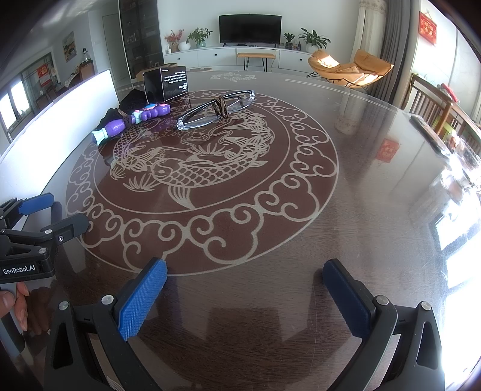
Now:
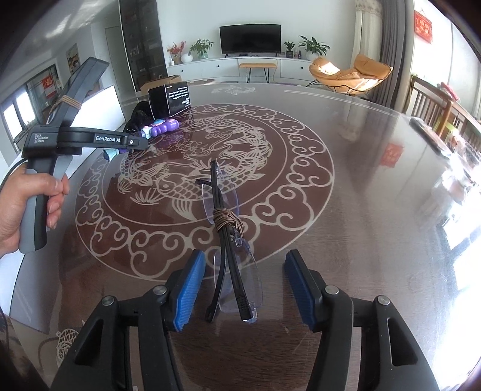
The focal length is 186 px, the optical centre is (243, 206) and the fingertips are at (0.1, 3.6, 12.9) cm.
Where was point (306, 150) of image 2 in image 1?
[309, 139]
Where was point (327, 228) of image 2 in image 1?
[333, 219]
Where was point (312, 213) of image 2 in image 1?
[317, 204]
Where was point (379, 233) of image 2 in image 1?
[384, 228]
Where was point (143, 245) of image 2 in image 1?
[137, 235]
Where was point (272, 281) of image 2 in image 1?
[277, 275]
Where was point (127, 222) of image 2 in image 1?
[119, 210]
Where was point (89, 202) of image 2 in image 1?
[80, 190]
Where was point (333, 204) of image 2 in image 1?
[338, 195]
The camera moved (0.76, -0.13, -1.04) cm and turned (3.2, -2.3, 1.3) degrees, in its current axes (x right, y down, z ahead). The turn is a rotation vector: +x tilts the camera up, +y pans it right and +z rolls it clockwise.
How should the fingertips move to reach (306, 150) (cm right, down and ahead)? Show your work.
Match in image 1: (309, 139)
Lens distortion: small
Without the rotation = (309, 139) rotated by (-3.2, 2.3, -1.3) degrees = (315, 148)
Shift in x = 315 − 306 = 9 px, too small to triangulate
Depth by eye ≈ 21.1 cm
Right of the camera ≈ 7.7 cm
Down from the camera ≈ -6.9 cm
From the fingertips = (right, down, depth) − fingertips = (7.7, -6.9, 21.1) − (0.1, 3.6, 12.9) = (7.6, -10.5, 8.2) cm
Between the fingers? no
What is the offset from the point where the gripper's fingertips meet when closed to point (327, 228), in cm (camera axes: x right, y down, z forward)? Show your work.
Match in image 1: (333, 219)
Lens distortion: too large to triangulate
Depth by eye ≈ 14.1 cm
Right of the camera ≈ 6.9 cm
Down from the camera ≈ 1.8 cm
From the fingertips = (right, down, depth) − fingertips = (6.9, 1.8, 14.1) − (0.1, 3.6, 12.9) = (6.8, -1.8, 1.2) cm
Between the fingers? no
